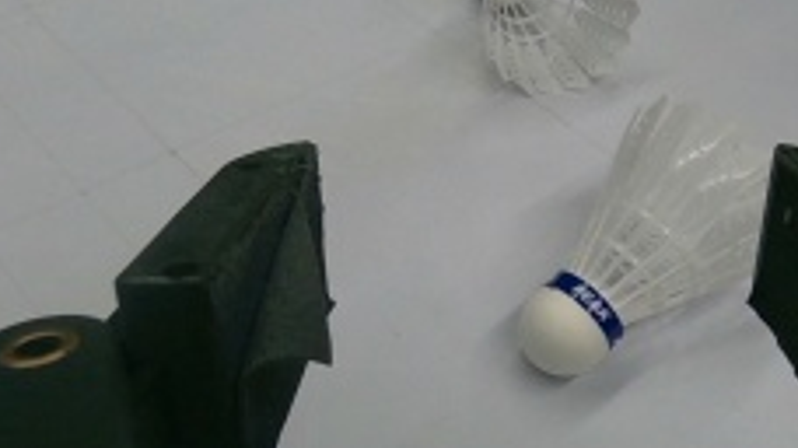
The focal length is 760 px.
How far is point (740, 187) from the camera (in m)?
0.204
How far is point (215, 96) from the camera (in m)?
0.271
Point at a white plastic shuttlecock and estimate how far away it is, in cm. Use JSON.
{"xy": [666, 250], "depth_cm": 20.4}
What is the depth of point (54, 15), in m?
0.288
